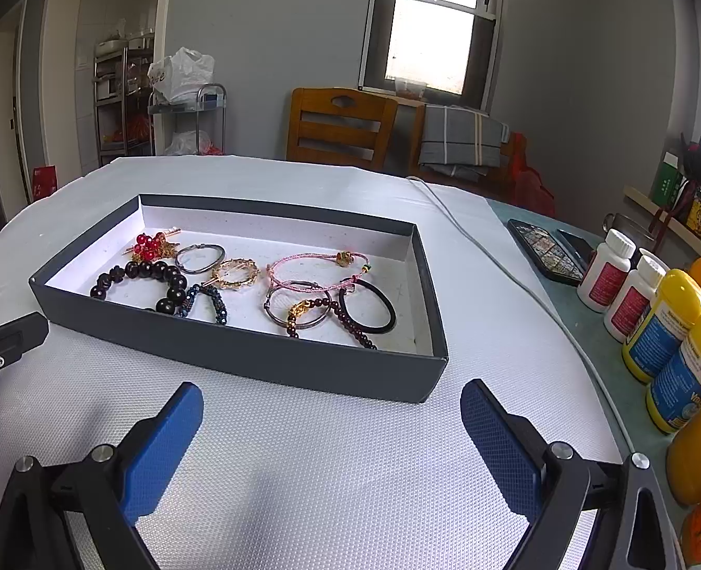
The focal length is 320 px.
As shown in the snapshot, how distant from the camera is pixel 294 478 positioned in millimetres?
132

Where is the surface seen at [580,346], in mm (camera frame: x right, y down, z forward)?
(215, 54, 238)

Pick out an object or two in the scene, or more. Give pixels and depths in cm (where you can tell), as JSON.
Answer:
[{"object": "dark grey shallow box", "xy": [249, 352], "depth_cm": 16.0}, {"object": "gold circle brooch", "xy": [235, 273], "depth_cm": 25.4}, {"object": "white cable", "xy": [479, 247]}, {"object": "red bead brooch", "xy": [149, 247], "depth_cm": 24.8}, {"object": "silver ring bangle", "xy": [200, 258]}, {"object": "black bead bracelet", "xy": [150, 281]}]

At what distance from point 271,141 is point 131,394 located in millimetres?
1292

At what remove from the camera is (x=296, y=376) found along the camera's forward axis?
0.170 metres

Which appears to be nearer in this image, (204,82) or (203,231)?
(203,231)

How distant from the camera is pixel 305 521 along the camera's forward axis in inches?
4.52

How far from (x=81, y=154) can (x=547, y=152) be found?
9.445 ft

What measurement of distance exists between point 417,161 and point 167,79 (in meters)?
0.980

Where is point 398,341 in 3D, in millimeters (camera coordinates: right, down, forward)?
(33, 39, 218)

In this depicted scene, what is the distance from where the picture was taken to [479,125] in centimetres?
97.0

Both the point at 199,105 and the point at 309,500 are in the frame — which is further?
the point at 199,105

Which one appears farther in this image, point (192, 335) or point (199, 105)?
point (199, 105)

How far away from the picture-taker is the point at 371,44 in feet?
3.437

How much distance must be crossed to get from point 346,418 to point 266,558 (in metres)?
0.088

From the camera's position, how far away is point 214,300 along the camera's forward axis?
21.6 centimetres

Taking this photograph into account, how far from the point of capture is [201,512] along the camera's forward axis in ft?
0.350

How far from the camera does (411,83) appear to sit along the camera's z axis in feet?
3.483
